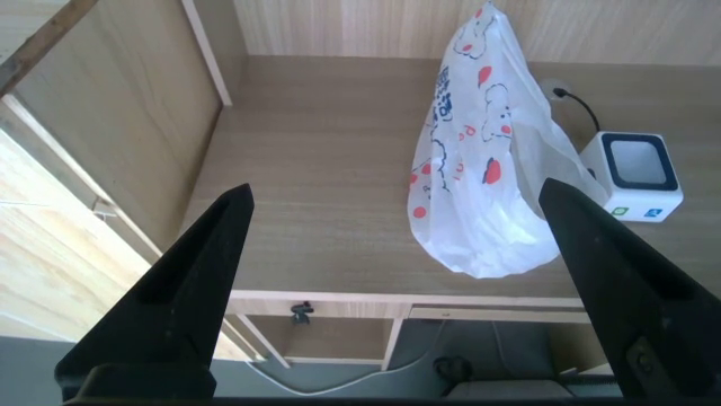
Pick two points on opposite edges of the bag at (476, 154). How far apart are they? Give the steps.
Physical size ≈ 27.3 cm
Endpoints: (436, 84), (539, 265)
Apparent size = sqrt((539 - 436)^2 + (265 - 84)^2) = 208 px
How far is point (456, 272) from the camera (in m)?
0.471
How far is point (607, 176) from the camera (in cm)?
49.2
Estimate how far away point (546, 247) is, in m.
0.402
